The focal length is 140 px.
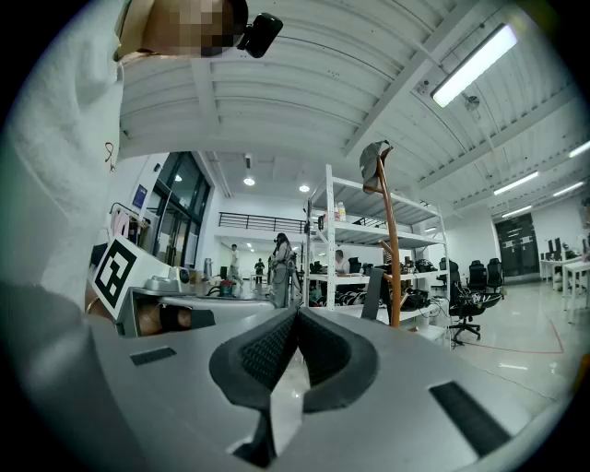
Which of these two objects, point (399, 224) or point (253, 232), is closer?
point (399, 224)

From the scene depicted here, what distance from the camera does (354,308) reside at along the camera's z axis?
4.738 ft

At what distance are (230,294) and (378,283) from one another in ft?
10.567

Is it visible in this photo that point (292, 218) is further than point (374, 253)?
Yes

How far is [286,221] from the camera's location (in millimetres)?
6176

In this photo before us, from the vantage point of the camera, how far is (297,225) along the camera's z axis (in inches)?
244.21

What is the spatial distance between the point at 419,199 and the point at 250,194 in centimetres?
636.7

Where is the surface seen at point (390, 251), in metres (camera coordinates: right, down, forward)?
(0.352, 0.052, 0.476)

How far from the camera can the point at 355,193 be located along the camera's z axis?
1.327 metres

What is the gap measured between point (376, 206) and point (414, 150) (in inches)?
54.06

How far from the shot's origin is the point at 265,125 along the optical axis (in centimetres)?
156.8

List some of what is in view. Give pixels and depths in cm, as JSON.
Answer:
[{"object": "pole", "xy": [394, 244], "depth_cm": 48.3}]

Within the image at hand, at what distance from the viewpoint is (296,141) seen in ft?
5.659

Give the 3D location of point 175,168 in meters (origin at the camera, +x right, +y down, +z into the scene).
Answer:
(-3.649, -2.067, 3.071)

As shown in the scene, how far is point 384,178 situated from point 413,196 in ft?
8.635

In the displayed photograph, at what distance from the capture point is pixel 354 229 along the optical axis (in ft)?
3.516

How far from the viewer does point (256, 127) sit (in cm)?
155.0
